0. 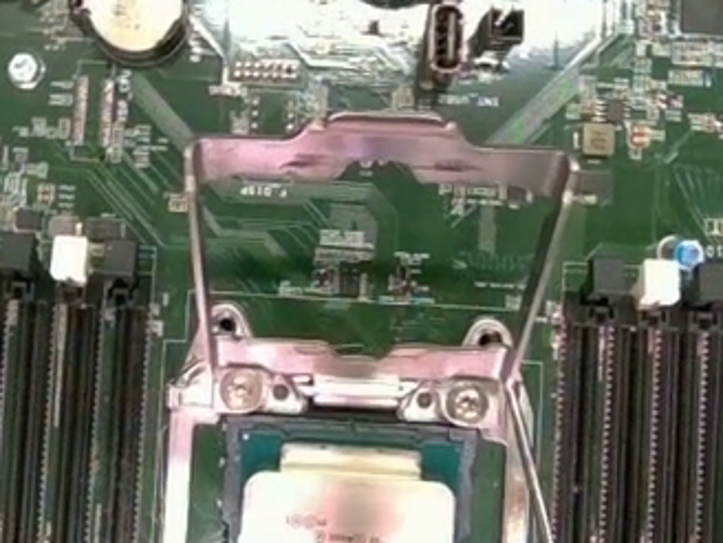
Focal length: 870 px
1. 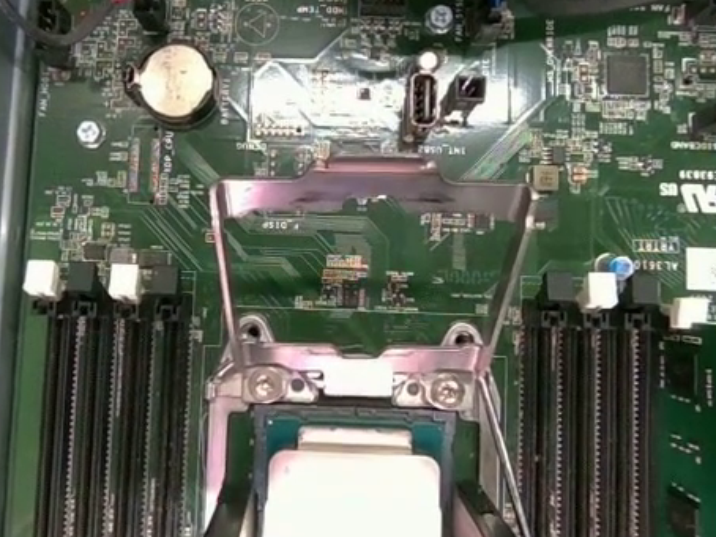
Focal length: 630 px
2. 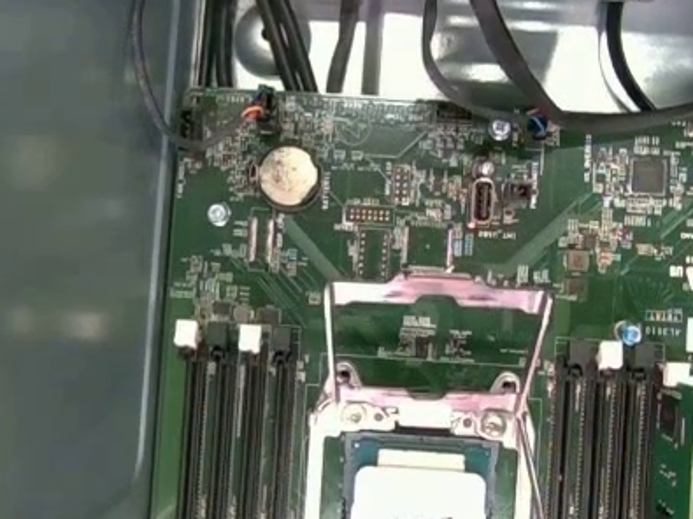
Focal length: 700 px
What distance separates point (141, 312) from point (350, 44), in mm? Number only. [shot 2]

121

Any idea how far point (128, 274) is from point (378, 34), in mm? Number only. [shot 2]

123

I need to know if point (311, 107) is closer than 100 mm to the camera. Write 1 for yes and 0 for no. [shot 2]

0

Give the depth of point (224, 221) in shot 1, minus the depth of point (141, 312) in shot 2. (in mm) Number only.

-64

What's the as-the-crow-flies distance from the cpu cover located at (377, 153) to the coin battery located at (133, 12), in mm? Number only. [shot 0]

59

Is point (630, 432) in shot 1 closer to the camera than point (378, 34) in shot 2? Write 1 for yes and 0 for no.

1

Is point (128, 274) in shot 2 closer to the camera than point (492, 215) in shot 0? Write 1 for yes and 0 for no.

0

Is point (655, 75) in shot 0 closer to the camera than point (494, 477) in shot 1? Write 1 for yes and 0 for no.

0

